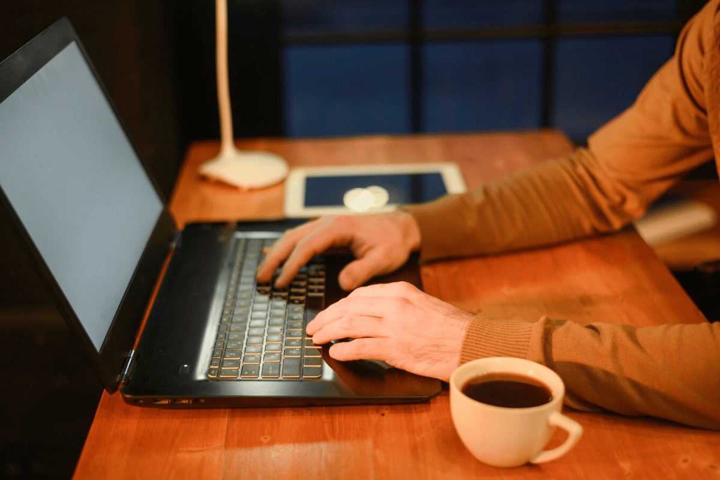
The white tablet located at (367, 187) sits 1.411 m from the camera.
The white coffee mug located at (510, 423) lies at roughly 0.869 m from the camera.
Seen from the camera, the ribbed cuff located at (496, 339) lies at a depth of 0.983 m.
In camera coordinates, the spot at (560, 251) has a depth of 1.228 m.
The estimated depth of the spot at (234, 291) from the camera is 1.118 m.
Along the camera's viewing axis, the spot at (143, 412) is 0.986 m out.
